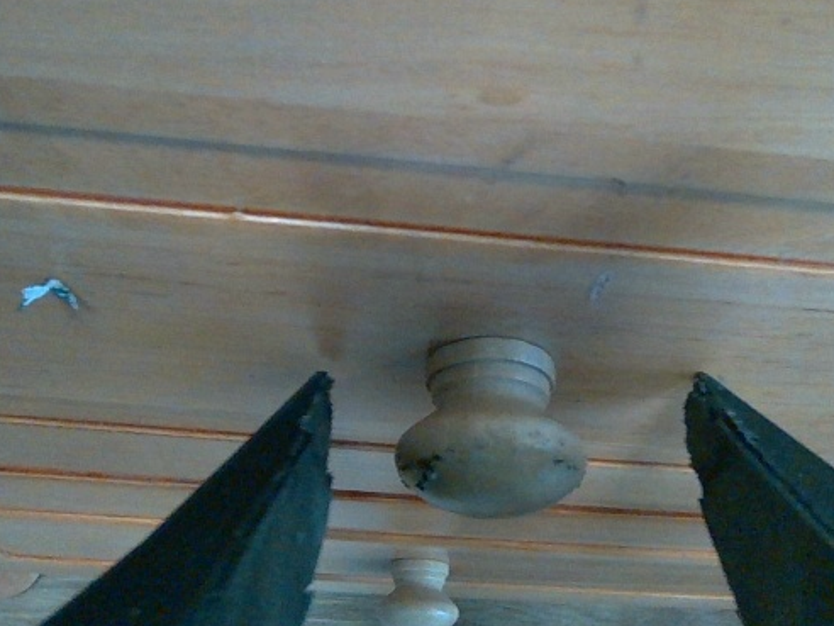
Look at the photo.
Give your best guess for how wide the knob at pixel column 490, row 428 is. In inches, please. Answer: 0.8 inches
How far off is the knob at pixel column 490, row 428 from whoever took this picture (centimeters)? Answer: 8.1 centimeters
